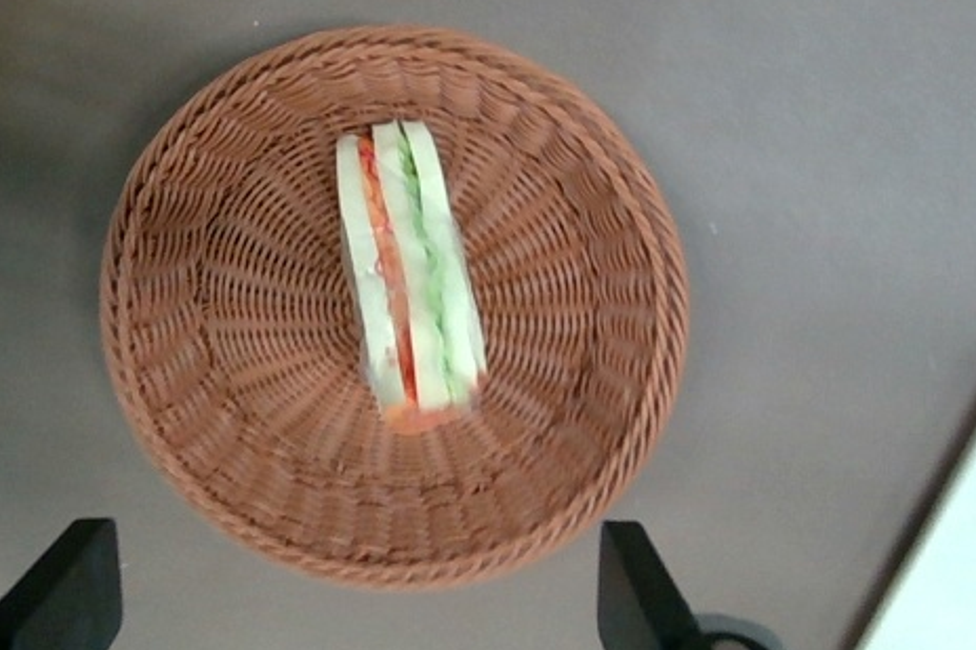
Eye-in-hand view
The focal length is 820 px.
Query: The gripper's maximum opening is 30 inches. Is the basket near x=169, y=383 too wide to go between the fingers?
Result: no
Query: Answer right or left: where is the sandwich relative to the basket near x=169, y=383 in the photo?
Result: right
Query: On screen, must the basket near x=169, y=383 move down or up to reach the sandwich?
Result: up
